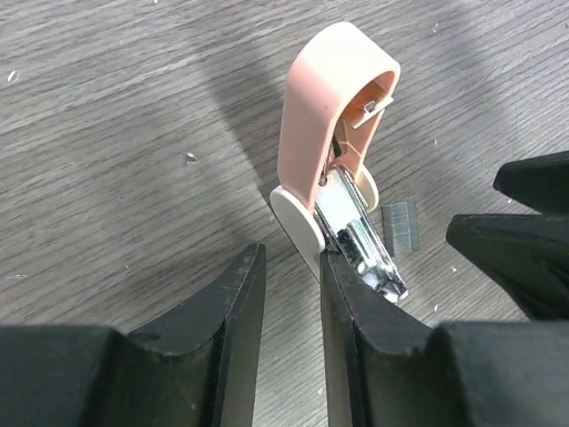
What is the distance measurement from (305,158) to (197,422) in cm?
6.8

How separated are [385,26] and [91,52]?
109 millimetres

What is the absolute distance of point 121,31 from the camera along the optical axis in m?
0.133

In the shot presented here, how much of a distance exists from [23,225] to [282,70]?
0.096 m

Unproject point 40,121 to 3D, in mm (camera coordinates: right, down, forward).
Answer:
(-71, -27, 126)

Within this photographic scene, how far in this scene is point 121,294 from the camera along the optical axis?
137mm

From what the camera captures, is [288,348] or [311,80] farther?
[288,348]

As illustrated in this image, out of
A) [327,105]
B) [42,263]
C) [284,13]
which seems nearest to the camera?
[327,105]

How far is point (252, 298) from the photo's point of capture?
0.358ft

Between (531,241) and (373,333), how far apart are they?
0.250 feet

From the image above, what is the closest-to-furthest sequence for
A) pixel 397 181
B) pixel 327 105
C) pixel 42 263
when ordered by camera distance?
pixel 327 105 → pixel 42 263 → pixel 397 181

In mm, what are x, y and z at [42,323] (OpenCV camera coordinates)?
(-72, 33, 131)

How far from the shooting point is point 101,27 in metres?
0.131

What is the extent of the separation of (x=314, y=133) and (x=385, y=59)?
0.073 feet

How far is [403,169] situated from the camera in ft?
0.576

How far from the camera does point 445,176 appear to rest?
0.604ft

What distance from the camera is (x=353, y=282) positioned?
10.7 cm

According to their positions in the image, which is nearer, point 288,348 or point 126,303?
point 126,303

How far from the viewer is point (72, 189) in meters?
0.130

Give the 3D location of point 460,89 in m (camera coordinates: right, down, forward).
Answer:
(0.077, -0.054, 0.186)

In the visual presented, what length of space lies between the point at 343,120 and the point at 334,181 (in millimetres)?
30

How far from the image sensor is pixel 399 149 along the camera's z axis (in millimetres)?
175

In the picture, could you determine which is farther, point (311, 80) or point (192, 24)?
point (192, 24)
